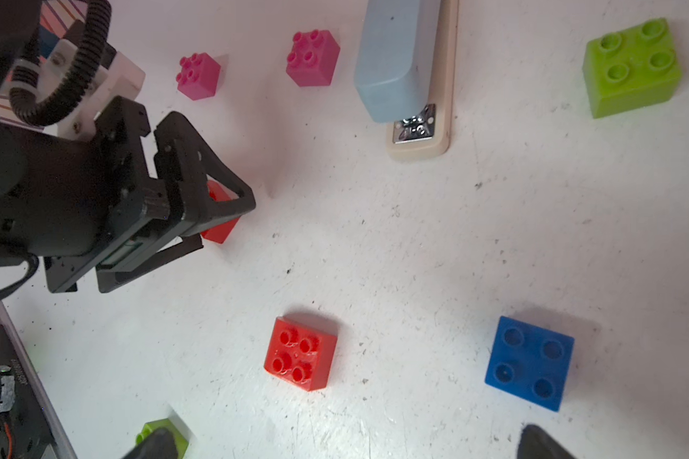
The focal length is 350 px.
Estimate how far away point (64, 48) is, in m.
0.186
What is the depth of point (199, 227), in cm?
21.4
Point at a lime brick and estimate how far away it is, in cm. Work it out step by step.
Pixel: (631, 62)
Edges: (621, 31), (640, 107)
Apparent size = √((640 − 621)² + (107 − 31)²) = 78 px
True size ≈ 3.7 cm
Distance from the camera = focal length × true size / apparent size = 350 × 3.7 / 78 = 16.6 cm
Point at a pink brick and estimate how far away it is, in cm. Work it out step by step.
Pixel: (315, 46)
Edges: (290, 52), (335, 64)
Apparent size = √((335 − 290)² + (64 − 52)²) = 47 px
True size ≈ 3.6 cm
Distance from the camera = focal length × true size / apparent size = 350 × 3.6 / 47 = 26.8 cm
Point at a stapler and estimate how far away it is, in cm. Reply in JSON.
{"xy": [410, 27], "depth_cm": 18.2}
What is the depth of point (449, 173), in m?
0.223
